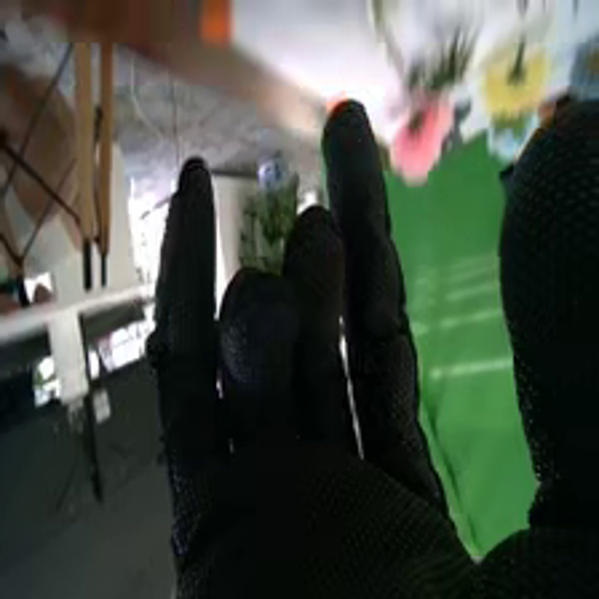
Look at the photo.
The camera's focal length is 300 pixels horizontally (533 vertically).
Prompt: depth of the pink flower at column 423, row 135
[A] 15 cm
[B] 24 cm
Response: B

Prompt: the depth at the spot at column 81, row 560?
[A] 59 cm
[B] 33 cm
Response: A

Prompt: So how far away from us is the spot at column 490, row 477 in this picture?
[A] 132 cm
[B] 210 cm
Response: A

Prompt: How far does the spot at column 151, row 498 lie from the point of view of this shot?
[A] 68 cm
[B] 301 cm
[C] 143 cm
Response: A

